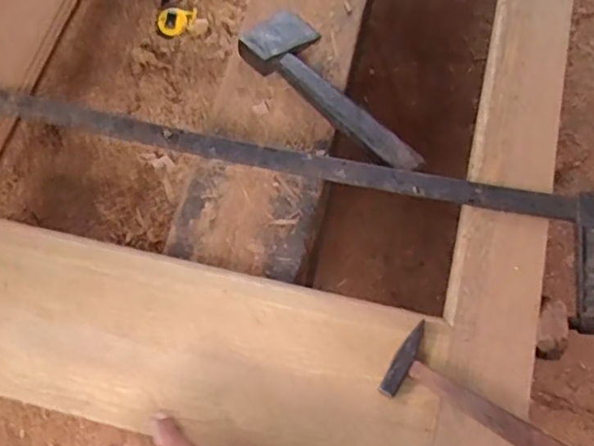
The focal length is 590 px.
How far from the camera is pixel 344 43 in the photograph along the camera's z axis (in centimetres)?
86.8

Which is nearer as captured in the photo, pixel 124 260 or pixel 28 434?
pixel 124 260

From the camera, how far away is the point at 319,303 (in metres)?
0.689

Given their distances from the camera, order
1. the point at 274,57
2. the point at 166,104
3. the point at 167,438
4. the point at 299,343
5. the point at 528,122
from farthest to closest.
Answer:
the point at 166,104 > the point at 274,57 > the point at 528,122 > the point at 299,343 > the point at 167,438

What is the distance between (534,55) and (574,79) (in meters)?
0.833

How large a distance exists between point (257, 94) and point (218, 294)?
1.005ft

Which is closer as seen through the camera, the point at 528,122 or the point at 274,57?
the point at 528,122

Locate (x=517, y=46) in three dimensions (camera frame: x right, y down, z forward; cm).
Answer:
(30.6, -24.4, 81.4)

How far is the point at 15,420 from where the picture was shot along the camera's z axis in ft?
2.989

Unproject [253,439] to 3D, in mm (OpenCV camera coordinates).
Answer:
(-45, 229, 627)

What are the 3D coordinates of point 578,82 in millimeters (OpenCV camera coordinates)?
(730, -364, 1514)

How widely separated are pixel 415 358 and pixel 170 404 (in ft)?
0.896

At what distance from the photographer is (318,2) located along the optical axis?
90.5 centimetres

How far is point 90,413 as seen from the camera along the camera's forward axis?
654 millimetres

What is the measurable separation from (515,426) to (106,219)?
686 millimetres

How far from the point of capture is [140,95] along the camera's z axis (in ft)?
3.414

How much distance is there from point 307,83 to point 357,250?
0.648 metres

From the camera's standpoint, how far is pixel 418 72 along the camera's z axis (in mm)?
1603

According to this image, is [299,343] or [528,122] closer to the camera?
[299,343]

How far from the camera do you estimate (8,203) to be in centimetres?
99.8

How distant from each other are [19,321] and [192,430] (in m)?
0.241

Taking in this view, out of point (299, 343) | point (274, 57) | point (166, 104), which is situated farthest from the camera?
point (166, 104)

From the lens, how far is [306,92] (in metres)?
0.824
